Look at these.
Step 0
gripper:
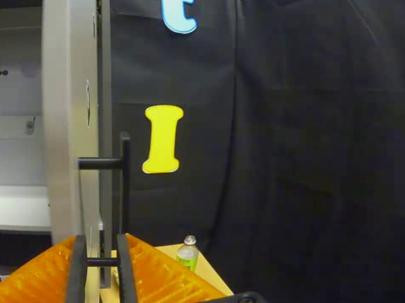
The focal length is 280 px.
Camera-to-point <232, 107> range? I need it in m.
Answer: About 1.26 meters from the camera.
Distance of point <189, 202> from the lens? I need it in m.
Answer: 1.25 meters.
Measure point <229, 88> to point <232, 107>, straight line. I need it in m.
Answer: Roughly 0.10 meters.
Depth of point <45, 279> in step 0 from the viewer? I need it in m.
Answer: 0.09 meters.
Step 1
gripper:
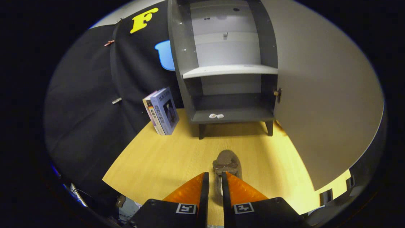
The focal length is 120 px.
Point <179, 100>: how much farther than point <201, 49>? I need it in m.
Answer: 0.36 meters farther.
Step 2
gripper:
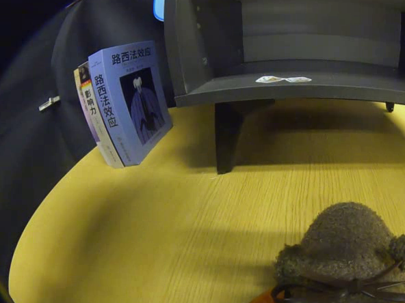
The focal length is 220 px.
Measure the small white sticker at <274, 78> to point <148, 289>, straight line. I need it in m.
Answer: Best guess: 0.28 meters.
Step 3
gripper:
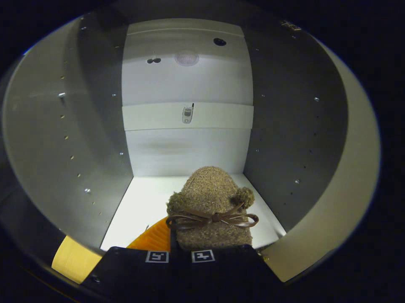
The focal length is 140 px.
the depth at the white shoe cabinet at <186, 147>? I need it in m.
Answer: Approximately 0.36 meters.
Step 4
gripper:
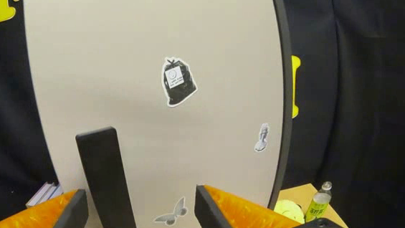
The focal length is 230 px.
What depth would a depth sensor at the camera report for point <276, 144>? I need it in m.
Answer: The camera is 0.40 meters from point <276, 144>.
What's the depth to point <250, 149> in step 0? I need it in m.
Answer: That's 1.22 meters.
